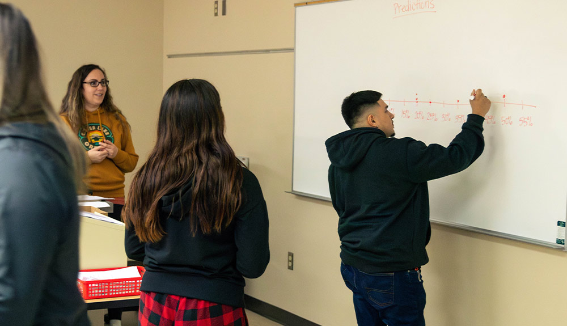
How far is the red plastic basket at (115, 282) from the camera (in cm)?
201.4
